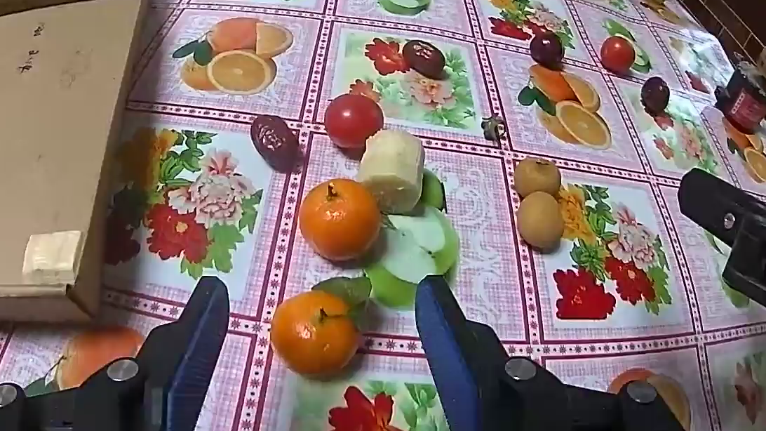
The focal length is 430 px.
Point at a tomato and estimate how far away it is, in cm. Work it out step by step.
Pixel: (351, 120)
Edge pixels: (332, 139), (371, 99)
Size in pixels = sqrt((371 - 332)**2 + (139 - 99)**2) = 56 px
True size ~ 3.0 cm
Depth = focal length * true size / size in pixels = 430 * 3.0 / 56 = 23.0 cm
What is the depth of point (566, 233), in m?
0.213
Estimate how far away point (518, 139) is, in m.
0.256
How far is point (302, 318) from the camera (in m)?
0.151
